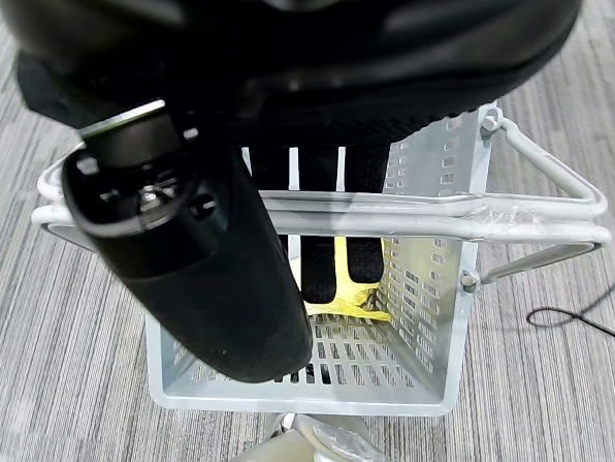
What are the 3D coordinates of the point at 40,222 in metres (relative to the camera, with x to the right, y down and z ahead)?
(-0.111, -0.003, 0.125)

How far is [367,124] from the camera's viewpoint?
67 millimetres

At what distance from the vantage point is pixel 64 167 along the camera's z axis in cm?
5.6

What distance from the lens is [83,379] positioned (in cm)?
56.3

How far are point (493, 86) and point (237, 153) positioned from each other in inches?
1.93

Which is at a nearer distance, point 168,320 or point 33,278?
point 168,320

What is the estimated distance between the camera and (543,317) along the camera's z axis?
0.612 metres

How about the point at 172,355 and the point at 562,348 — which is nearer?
the point at 172,355

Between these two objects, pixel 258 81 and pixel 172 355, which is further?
pixel 172 355

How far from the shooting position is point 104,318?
0.595 meters

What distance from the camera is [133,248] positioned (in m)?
0.053

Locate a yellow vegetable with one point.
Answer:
(349, 296)

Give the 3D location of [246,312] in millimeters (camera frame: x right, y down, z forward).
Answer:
(-14, 19, 71)

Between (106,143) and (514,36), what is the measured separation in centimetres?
6.9

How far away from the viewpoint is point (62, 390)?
1.831ft

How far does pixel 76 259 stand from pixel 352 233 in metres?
0.726

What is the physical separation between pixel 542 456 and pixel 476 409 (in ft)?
0.431

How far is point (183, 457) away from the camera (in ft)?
1.716
